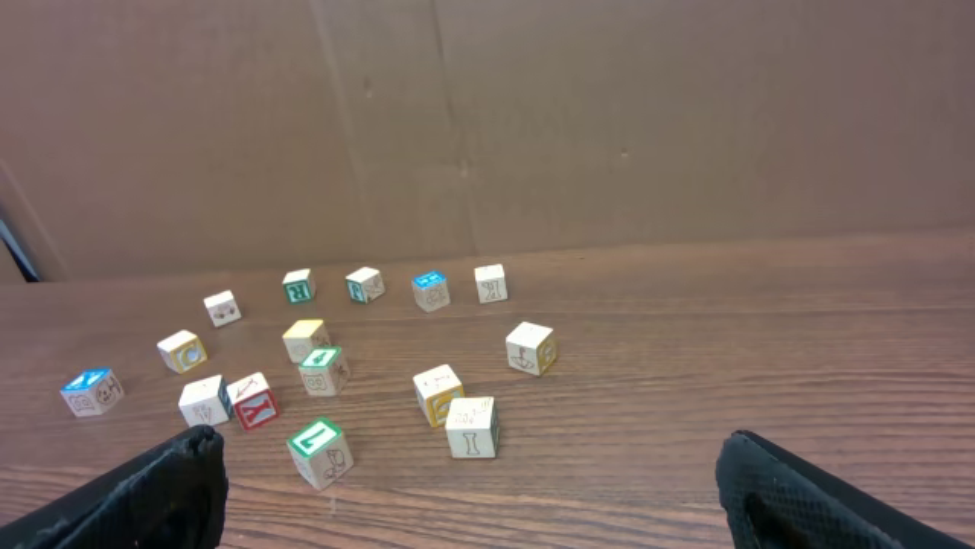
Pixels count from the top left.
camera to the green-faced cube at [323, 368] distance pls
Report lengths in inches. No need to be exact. 16 in
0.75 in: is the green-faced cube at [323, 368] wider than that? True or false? True
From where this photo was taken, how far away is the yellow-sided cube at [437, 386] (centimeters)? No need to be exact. 37 cm
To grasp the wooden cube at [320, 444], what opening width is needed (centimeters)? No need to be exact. 3 cm
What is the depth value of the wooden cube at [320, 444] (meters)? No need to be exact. 0.33 m
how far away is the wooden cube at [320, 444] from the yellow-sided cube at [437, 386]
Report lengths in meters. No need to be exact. 0.09 m
